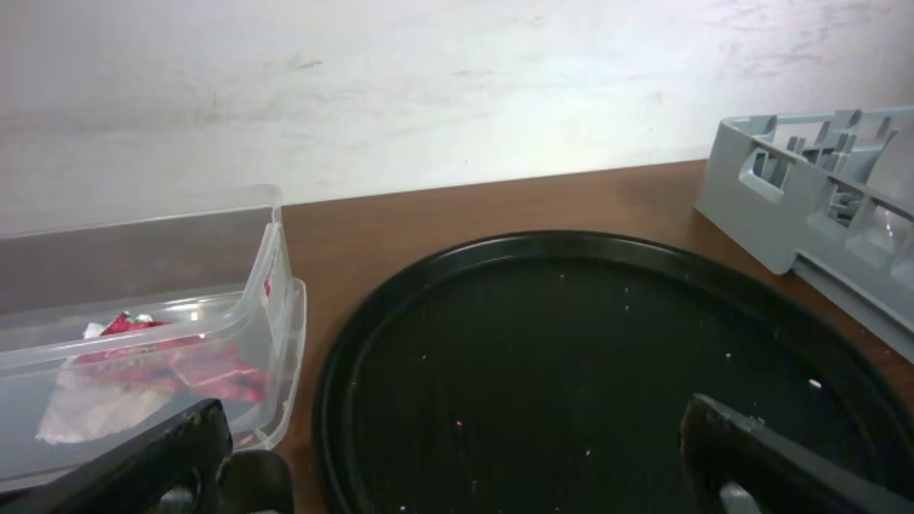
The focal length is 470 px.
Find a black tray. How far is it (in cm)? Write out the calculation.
Position in the image: (519, 364)
Edges: (321, 374), (871, 369)
Size in the image = √((871 − 321)² + (374 − 369)²) = 550 px
Real size ≈ 37.0 cm
Depth = focal length × real size / size in the image = 470 × 37.0 / 550 = 31.6 cm
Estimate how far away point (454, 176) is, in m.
0.641
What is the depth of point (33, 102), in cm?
49.8
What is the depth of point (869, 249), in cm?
34.1
